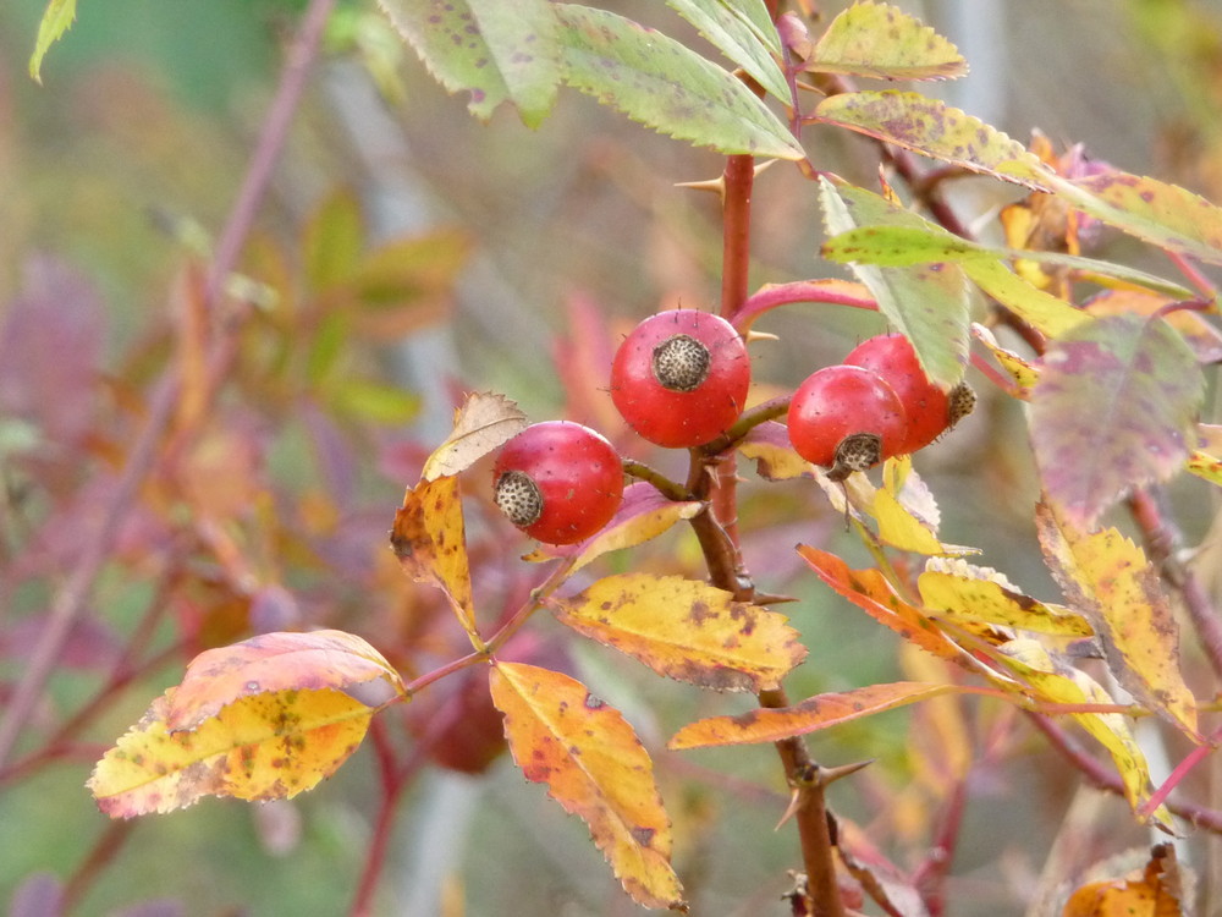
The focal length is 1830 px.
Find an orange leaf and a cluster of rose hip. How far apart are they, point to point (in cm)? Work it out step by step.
Orange leaf: at (803, 715), depth ≈ 16.1 cm
Cluster of rose hip: at (703, 405), depth ≈ 16.6 cm
Difference across the image ≈ 2.9 cm
Depth difference = 16.6 - 16.1 = 0.5 cm
Distance = √(difference across the image² + depth difference²) = √(2.9² + 0.5²) = 2.9 cm
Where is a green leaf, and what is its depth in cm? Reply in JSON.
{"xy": [965, 250], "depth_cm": 14.6}
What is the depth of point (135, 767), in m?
0.16
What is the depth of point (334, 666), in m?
0.16
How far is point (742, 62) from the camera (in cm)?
15.7
